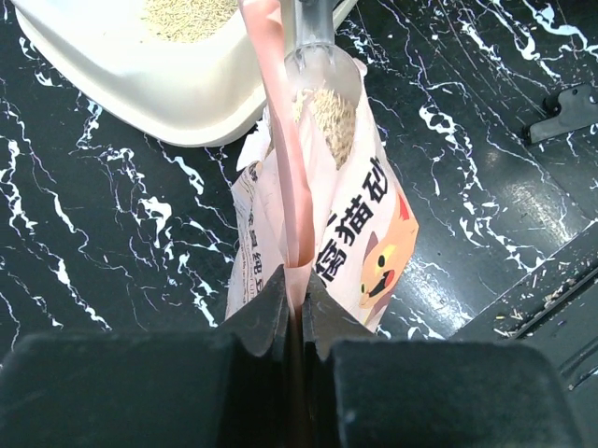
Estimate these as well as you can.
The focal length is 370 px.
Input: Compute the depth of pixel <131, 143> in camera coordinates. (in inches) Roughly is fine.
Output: ~16 in
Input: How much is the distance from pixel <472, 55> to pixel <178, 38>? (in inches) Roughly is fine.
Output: ~13 in
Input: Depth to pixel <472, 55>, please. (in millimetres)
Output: ~397 mm
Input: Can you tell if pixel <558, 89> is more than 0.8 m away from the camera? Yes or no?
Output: no
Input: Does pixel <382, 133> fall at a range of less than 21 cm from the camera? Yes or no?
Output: no
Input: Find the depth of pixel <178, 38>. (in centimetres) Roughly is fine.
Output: ~42 cm
